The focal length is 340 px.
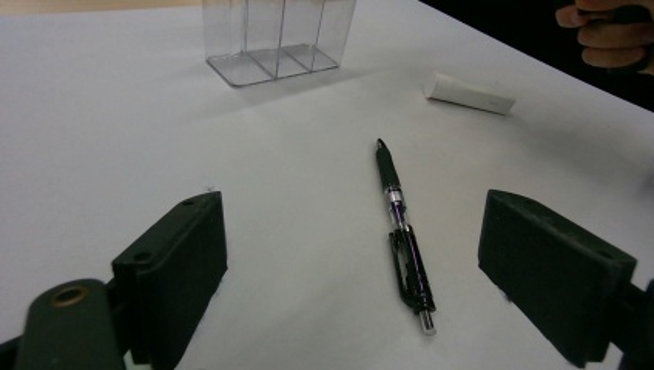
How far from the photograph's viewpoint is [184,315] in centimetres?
7.3

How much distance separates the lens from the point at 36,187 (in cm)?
18.2

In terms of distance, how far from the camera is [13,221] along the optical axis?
0.543 ft

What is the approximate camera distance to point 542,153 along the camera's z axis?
0.32 metres

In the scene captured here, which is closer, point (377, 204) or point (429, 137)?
point (377, 204)

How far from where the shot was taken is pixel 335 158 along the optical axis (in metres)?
0.25

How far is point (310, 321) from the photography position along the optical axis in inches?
6.30

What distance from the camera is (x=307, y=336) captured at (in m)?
0.15

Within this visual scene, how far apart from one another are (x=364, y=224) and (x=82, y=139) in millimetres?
188

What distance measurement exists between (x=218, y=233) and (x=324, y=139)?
180 millimetres

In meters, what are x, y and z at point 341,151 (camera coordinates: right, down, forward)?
(0.011, -0.026, 0.257)

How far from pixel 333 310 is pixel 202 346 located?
0.06 metres

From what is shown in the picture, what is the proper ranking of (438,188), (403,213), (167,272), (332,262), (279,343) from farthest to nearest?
(438,188)
(403,213)
(332,262)
(279,343)
(167,272)

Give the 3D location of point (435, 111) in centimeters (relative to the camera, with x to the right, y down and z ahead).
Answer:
(10.7, -7.3, 33.1)

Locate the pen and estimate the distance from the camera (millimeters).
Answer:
[403, 232], 199 millimeters

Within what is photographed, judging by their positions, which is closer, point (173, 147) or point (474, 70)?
point (173, 147)

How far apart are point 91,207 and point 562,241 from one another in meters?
0.21

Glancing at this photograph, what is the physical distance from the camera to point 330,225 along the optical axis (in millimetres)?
204
